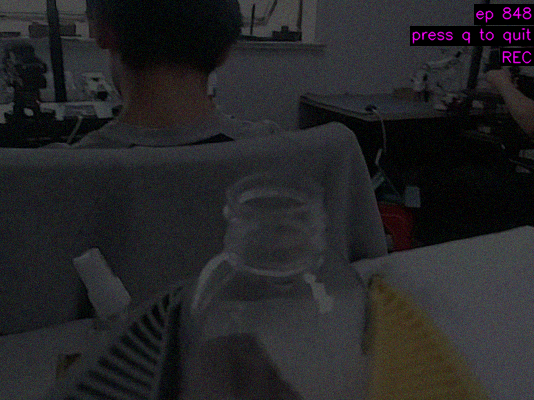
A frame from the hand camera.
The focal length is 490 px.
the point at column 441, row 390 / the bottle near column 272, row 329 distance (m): 0.033
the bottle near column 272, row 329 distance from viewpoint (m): 0.102
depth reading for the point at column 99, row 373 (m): 0.089
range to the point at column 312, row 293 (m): 0.104
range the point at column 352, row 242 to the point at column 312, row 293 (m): 0.597
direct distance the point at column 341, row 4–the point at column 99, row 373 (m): 3.001
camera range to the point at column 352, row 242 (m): 0.690
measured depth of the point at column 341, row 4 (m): 2.824
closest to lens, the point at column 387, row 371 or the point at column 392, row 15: point at column 387, row 371
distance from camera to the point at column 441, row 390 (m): 0.086
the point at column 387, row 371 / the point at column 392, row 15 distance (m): 3.158
